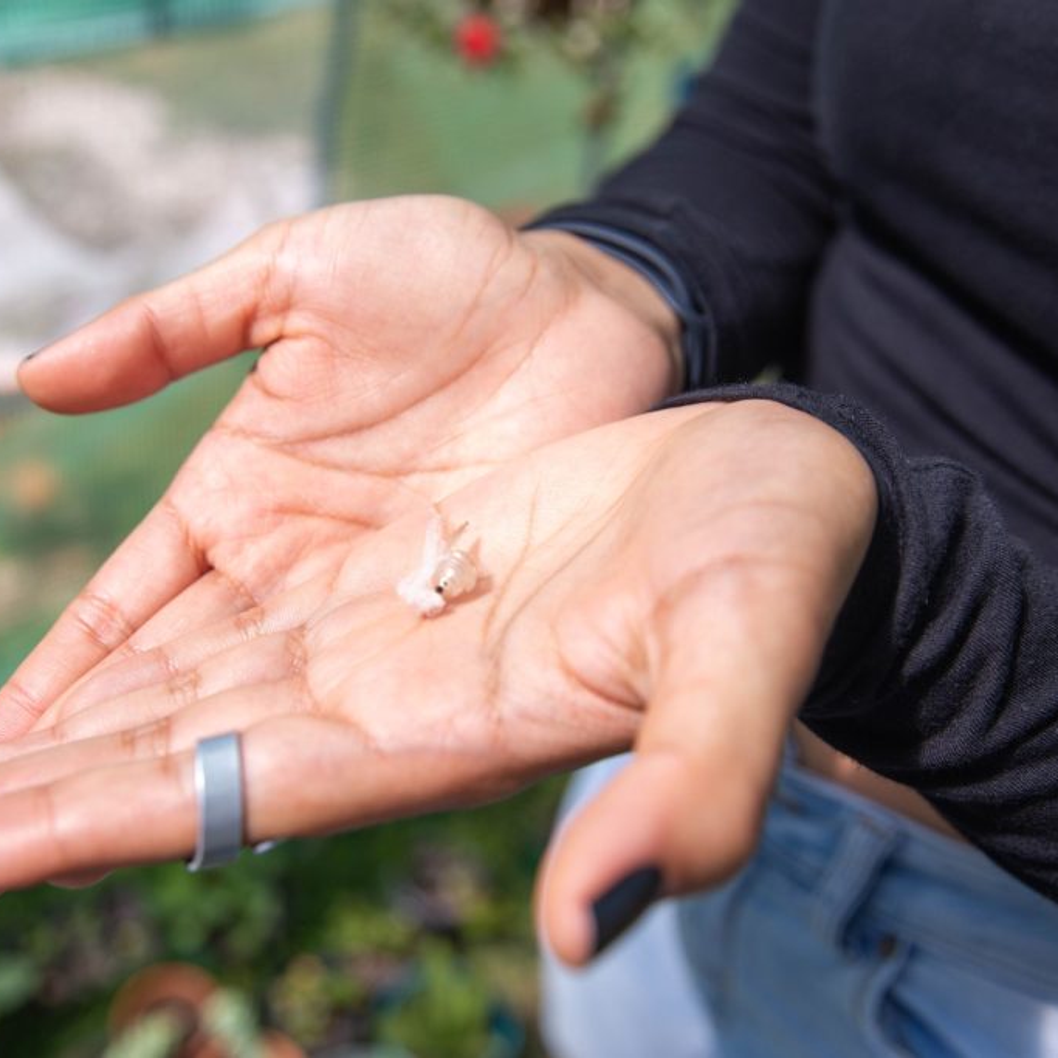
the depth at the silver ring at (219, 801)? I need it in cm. About 24.7 cm
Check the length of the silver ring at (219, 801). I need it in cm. About 2.1 cm
